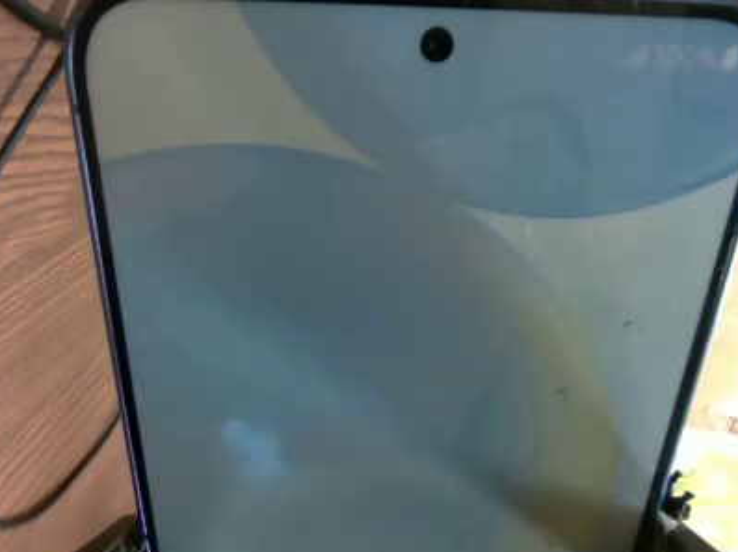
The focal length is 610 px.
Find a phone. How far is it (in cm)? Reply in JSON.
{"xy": [417, 188], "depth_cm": 7.1}
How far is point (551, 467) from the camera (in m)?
0.085
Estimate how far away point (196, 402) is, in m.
0.082
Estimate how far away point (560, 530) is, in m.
0.090
